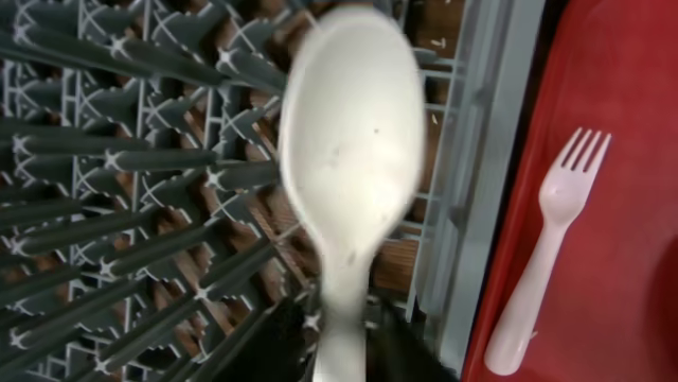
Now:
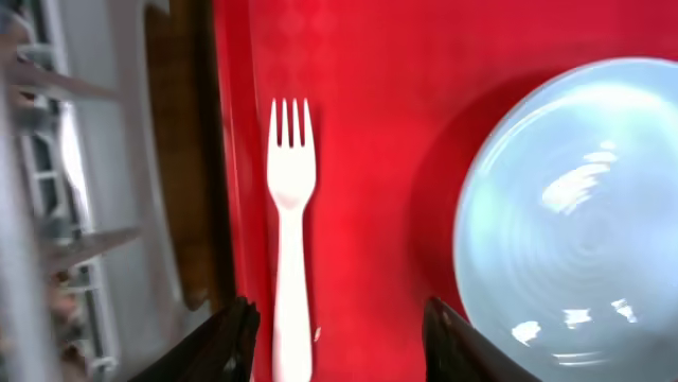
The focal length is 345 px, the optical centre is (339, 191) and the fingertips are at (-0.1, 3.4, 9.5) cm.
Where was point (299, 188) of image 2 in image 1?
[569, 207]
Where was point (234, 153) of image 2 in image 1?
[529, 165]
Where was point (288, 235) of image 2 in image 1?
[547, 249]
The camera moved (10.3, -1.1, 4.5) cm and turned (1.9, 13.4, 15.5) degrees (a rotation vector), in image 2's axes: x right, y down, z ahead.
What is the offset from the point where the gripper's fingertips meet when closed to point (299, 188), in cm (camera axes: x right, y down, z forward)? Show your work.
Same point in image 1: (569, 207)
Lens distortion: small
With the camera's turn undone = (569, 207) rotated by (-1.9, -13.4, -15.5) degrees = (465, 171)
Shift in x = 465 - 299 = 166 px
Pixels from centre = 465 - 339 = 126 px
Depth = (focal length × move right - pixels from centre × move ahead) / shift = (345 × 10.3 - 126 × 4.5) / 166 = (3553.5 - 567) / 166 = 2986.5 / 166 = 18.0 cm
Right of the camera = (x - centre x) × depth / focal length = (299 - 339) × 18.0 / 345 = -2.1 cm
Down from the camera = (y - centre y) × depth / focal length = (188 - 191) × 18.0 / 345 = -0.2 cm
From the fingertips = (right, down, depth) - fingertips = (-2.1, -0.2, 18.0) - (-0.1, 3.4, 9.5) = (-2.0, -3.6, 8.5) cm
Between the fingers? no
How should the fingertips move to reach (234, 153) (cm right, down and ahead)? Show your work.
Same point in image 1: (529, 165)
Lens distortion: small
With the camera's turn undone = (529, 165) rotated by (-1.9, -13.4, -15.5) degrees = (424, 143)
Shift in x = 424 - 234 = 190 px
Pixels from centre = 424 - 339 = 85 px
Depth = (focal length × move right - pixels from centre × move ahead) / shift = (345 × 10.3 - 85 × 4.5) / 190 = (3553.5 - 382.5) / 190 = 3171 / 190 = 16.7 cm
Right of the camera = (x - centre x) × depth / focal length = (234 - 339) × 16.7 / 345 = -5.1 cm
Down from the camera = (y - centre y) × depth / focal length = (153 - 191) × 16.7 / 345 = -1.8 cm
From the fingertips = (right, down, depth) - fingertips = (-5.1, -1.8, 16.7) - (-0.1, 3.4, 9.5) = (-5.0, -5.2, 7.2) cm
Between the fingers? no
